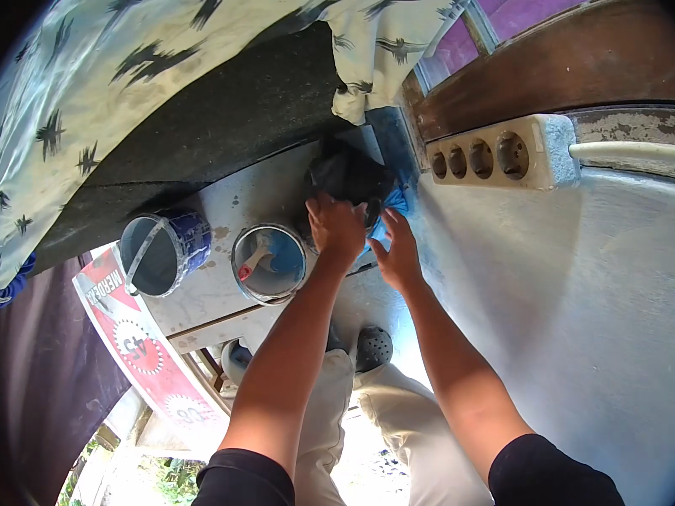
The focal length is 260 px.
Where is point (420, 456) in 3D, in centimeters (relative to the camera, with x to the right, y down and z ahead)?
(13.4, 34.6, 32.3)

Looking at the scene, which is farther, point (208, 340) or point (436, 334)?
point (208, 340)

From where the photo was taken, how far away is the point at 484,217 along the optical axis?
29.3 centimetres

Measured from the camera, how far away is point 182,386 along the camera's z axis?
0.760 meters

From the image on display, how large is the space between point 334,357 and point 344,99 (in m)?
0.593

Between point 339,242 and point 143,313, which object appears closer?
point 339,242

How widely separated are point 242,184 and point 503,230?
58.3cm

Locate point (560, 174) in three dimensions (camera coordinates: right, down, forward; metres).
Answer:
(0.145, -0.054, 0.118)

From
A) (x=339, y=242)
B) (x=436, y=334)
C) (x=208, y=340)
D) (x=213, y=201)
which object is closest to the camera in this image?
(x=436, y=334)

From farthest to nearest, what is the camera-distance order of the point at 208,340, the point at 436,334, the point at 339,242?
the point at 208,340
the point at 339,242
the point at 436,334

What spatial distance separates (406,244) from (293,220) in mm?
325

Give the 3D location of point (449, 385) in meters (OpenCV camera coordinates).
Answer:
(0.152, 0.182, 0.299)

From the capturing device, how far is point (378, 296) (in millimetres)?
727

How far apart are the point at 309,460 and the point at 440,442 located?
0.216 m

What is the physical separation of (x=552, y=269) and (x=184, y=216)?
2.228ft

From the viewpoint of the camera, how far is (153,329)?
0.691 m

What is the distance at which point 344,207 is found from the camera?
0.435m

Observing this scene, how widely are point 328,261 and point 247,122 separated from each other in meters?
0.235

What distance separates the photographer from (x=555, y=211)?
0.163 meters

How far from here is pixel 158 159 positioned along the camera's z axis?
0.858 ft

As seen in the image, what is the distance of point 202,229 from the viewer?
59.2 cm

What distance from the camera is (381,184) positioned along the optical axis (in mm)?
534
